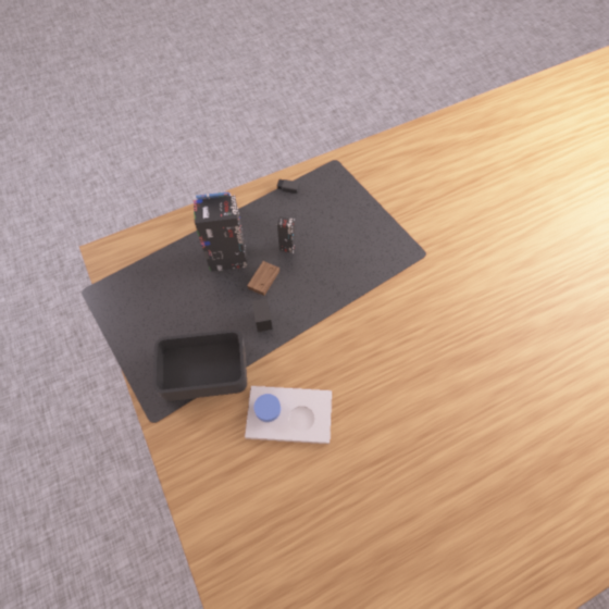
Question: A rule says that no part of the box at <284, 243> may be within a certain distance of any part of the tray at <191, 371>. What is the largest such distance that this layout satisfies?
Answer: about 21 cm

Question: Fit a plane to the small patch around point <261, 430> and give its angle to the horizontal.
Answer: about 0°

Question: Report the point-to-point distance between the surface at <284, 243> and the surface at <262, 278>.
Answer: about 8 cm

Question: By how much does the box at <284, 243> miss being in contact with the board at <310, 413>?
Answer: about 28 cm

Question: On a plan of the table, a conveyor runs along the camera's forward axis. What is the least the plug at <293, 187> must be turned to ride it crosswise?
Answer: about 13°

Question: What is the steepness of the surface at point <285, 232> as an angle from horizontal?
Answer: about 90°

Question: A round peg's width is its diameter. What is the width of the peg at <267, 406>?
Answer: about 4 cm

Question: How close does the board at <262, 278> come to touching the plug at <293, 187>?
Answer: about 19 cm

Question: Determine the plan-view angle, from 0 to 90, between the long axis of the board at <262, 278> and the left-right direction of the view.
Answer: about 64°

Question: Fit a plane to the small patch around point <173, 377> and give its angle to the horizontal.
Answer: about 0°

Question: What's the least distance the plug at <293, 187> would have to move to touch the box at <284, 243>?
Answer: about 13 cm

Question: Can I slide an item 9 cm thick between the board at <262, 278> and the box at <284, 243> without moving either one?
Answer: no

